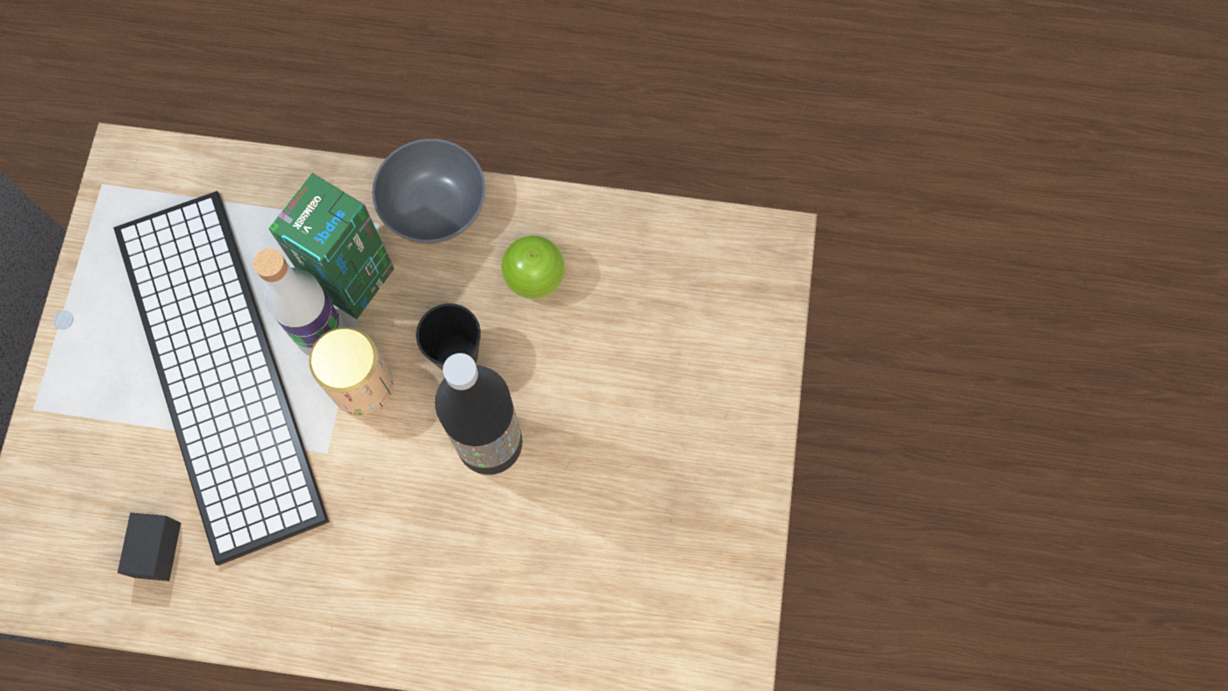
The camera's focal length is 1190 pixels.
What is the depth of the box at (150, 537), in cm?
126.6
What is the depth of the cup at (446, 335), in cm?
135.5
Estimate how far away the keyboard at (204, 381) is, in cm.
133.2
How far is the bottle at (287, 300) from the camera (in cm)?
123.2
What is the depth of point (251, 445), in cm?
134.4
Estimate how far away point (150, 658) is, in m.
2.114
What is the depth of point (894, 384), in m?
2.279
